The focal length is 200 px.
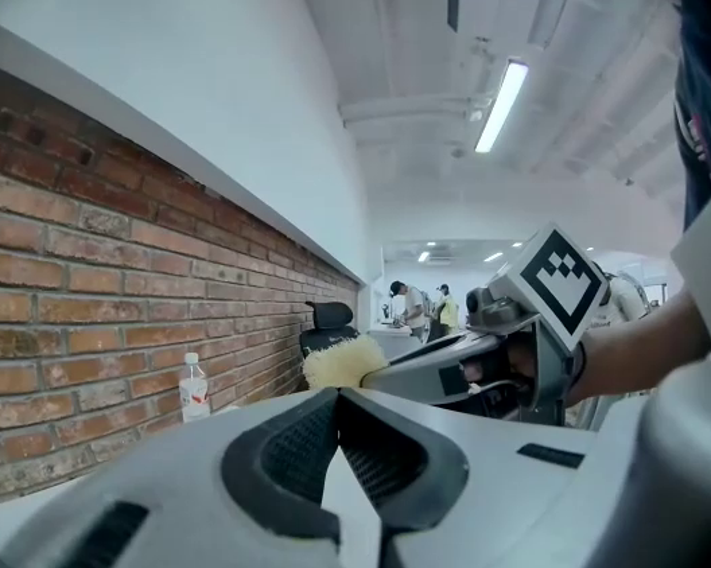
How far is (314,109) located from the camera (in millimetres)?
968

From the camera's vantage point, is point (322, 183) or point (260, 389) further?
point (322, 183)

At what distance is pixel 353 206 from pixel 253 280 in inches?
63.10

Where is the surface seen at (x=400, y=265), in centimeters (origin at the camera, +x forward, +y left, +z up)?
(519.5, -115.8, 46.7)

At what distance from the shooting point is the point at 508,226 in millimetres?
2961

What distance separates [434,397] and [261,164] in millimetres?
714

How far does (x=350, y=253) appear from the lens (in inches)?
74.46

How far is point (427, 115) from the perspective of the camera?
1510mm

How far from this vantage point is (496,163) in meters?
2.73

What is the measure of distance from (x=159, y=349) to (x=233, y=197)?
1.552 ft

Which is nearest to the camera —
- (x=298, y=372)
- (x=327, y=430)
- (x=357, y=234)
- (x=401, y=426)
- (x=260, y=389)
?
(x=401, y=426)

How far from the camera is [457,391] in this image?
0.382 ft

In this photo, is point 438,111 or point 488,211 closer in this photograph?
point 438,111

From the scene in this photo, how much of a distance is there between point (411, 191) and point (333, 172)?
228.4 cm

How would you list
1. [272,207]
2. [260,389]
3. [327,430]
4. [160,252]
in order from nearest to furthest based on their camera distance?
[327,430] < [160,252] < [272,207] < [260,389]

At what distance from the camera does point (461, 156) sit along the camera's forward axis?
230.9cm

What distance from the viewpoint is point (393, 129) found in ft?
7.01

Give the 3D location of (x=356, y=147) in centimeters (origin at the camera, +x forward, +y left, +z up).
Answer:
(236.9, -3.6, 177.0)

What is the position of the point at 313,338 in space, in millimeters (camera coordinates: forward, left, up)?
(938, 201, -262)

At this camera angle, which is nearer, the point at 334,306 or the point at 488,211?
the point at 334,306

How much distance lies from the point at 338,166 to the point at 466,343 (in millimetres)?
1693

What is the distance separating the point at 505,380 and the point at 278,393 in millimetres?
1002

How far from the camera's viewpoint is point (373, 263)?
10.625 feet
